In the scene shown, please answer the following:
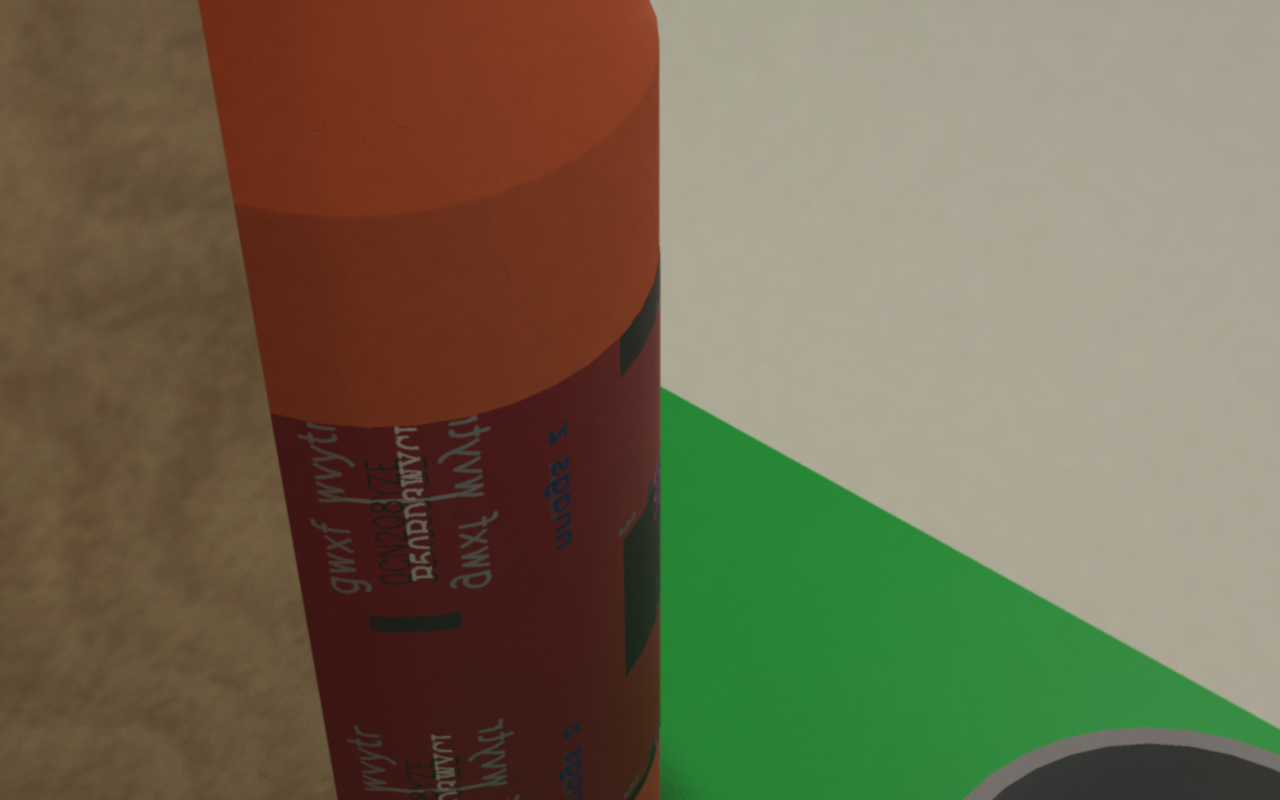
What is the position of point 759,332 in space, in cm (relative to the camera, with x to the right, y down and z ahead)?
(9.5, -5.4, 167.1)

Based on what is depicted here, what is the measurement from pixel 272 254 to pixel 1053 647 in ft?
0.783

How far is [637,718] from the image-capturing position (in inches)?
14.01

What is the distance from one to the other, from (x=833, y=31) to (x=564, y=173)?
1.763 meters

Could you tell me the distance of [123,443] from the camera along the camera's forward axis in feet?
0.668

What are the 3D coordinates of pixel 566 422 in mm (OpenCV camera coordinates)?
(-10, 3, 292)

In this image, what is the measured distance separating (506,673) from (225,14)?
11.5cm

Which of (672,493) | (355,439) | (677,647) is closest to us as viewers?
(355,439)

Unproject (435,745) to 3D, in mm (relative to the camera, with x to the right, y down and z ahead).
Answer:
(-32, 54, 327)

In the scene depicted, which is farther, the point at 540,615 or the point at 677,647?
the point at 677,647

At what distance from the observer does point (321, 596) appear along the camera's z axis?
0.306 m

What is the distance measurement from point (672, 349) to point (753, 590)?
120.1 centimetres

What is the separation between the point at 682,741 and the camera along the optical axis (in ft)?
1.406

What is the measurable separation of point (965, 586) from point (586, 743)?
5.59 inches

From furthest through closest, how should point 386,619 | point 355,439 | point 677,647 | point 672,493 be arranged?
point 672,493 > point 677,647 > point 386,619 > point 355,439

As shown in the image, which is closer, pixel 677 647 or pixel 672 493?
pixel 677 647

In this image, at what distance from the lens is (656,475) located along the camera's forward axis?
0.331 meters

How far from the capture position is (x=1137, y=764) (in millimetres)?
313

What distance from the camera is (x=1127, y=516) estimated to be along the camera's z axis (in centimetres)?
152.1

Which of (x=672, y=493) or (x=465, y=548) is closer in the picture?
(x=465, y=548)

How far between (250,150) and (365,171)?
0.047ft

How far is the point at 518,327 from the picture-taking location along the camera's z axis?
275mm

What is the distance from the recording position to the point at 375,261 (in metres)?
0.261
